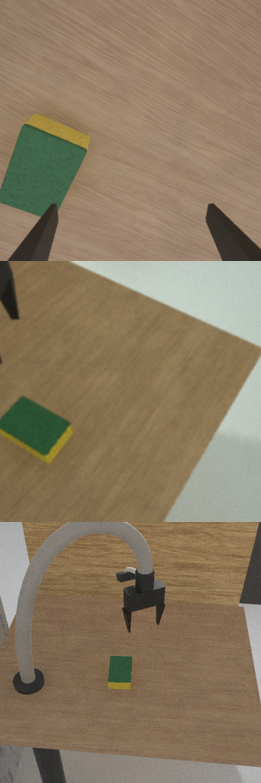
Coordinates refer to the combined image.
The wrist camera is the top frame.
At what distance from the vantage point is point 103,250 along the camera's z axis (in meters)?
0.331

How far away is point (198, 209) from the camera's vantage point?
30.9 centimetres

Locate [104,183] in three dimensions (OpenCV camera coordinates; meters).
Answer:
(-0.034, 0.067, 0.284)

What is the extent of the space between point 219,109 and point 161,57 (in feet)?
0.283

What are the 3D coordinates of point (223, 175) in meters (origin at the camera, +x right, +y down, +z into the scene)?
(0.115, 0.056, 0.288)

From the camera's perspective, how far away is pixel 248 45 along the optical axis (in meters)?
0.228

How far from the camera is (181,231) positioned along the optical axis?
0.323 meters

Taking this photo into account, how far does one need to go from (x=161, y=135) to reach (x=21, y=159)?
0.152 metres

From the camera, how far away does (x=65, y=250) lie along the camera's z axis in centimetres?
32.9

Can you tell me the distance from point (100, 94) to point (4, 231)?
0.244m

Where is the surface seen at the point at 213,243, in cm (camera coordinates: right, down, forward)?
(12.1, 16.5, 33.6)

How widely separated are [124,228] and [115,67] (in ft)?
0.718

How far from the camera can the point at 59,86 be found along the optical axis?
0.761 feet

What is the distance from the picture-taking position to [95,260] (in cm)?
34.0

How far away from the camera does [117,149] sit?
0.266 m

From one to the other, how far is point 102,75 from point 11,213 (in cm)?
22.5

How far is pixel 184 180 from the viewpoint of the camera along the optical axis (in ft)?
0.947
